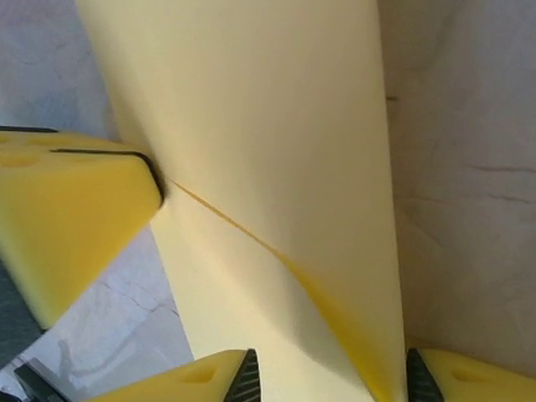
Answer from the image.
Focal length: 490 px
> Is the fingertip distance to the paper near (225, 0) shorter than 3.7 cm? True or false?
False
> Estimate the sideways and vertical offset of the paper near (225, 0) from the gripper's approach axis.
Left by 1.9 cm, up by 6.4 cm
